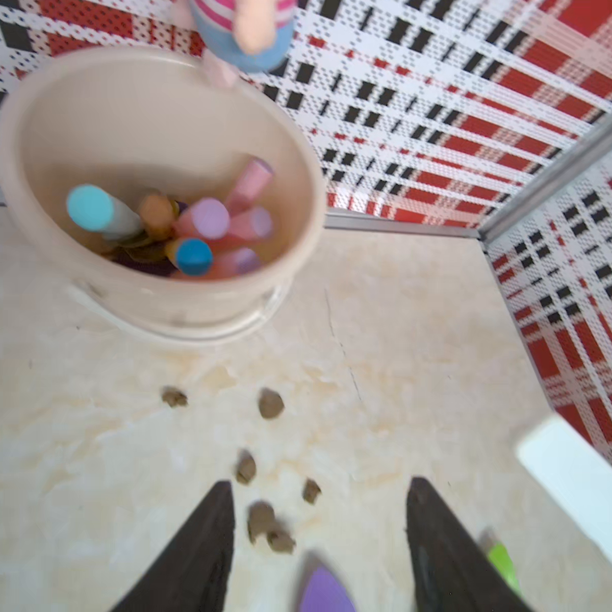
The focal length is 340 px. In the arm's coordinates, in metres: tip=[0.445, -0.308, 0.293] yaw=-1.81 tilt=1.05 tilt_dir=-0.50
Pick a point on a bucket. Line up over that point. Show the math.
Bucket: at (117, 120)
Spot straight below the gripper: (198, 510)
Error right in the picture ≈ -0.125 m
Error up in the picture ≈ 0.262 m
Picture right, in the arm's axes = (cos(yaw), sin(yaw)) = (cos(-1.81), sin(-1.81)) = (-0.237, -0.972)
Picture up, in the arm's axes = (-sin(yaw), cos(yaw)) = (0.972, -0.237)
Move = error right * picture right + error up * picture up = -0.125 * (-0.237, -0.972) + 0.262 * (0.972, -0.237) = (0.284, 0.059) m
Target = tip + move = (0.445, -0.308) + (0.284, 0.059) = (0.729, -0.249) m
Distance to move = sqrt(0.284^2 + 0.059^2) = 0.290 m
Lined up before the move (within 0.02 m)? 0.290 >= 0.02, so no
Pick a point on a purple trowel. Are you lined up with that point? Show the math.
Purple trowel: at (325, 589)
Spot straight below the gripper: (198, 510)
Error right in the picture ≈ 0.122 m
Error up in the picture ≈ -0.060 m
Picture right, in the arm's axes = (cos(yaw), sin(yaw)) = (cos(-1.81), sin(-1.81)) = (-0.237, -0.972)
Picture up, in the arm's axes = (-sin(yaw), cos(yaw)) = (0.972, -0.237)
Move = error right * picture right + error up * picture up = 0.122 * (-0.237, -0.972) + (-0.060) * (0.972, -0.237) = (-0.087, -0.104) m
Target = tip + move = (0.445, -0.308) + (-0.087, -0.104) = (0.358, -0.412) m
Distance to move = sqrt((-0.087)^2 + (-0.104)^2) = 0.136 m
Lined up (within 0.02 m)? 0.136 >= 0.02, so no
